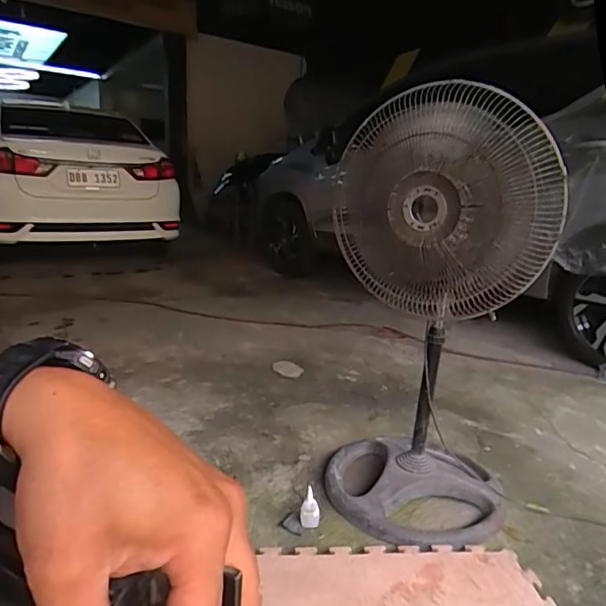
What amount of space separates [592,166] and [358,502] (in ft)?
6.448

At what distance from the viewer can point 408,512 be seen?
4.367ft

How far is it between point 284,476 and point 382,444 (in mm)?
320

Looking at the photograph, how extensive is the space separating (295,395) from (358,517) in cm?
80.6

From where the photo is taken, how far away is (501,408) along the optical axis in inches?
77.95

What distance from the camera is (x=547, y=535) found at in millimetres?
1263

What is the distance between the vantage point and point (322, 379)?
7.258ft

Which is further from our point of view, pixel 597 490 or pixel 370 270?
pixel 597 490

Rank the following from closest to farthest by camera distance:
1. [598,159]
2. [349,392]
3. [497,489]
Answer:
[497,489] < [349,392] < [598,159]

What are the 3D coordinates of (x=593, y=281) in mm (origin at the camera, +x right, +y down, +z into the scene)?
(1413, -104, 2456)

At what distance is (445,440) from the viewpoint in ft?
5.564

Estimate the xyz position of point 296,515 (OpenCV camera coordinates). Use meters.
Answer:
(-0.015, 0.540, 1.282)

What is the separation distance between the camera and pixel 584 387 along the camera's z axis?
2223 mm

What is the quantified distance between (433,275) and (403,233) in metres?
0.122

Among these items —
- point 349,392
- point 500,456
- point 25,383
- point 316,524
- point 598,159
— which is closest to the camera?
point 25,383

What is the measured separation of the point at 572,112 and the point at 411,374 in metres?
1.530

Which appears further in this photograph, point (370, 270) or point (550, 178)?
point (370, 270)

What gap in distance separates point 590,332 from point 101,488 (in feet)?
9.024

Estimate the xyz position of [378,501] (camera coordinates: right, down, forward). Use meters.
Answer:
(0.193, 0.510, 1.294)

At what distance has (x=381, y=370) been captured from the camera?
7.784 ft

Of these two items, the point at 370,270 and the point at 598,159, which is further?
the point at 598,159

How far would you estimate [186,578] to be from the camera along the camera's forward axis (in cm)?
20.1

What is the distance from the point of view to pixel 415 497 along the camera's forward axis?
133.4 centimetres
